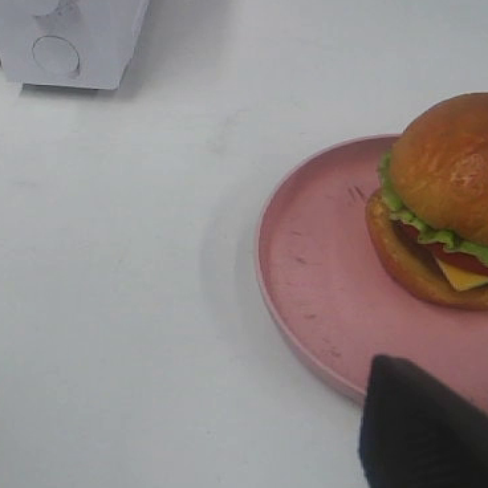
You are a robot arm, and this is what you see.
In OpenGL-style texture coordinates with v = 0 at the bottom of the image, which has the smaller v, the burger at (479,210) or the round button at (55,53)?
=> the burger
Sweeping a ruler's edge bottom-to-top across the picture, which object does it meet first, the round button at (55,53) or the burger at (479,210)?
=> the burger
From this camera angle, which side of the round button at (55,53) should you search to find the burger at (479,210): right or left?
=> right
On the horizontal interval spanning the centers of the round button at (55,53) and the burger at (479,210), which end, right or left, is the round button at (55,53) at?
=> left
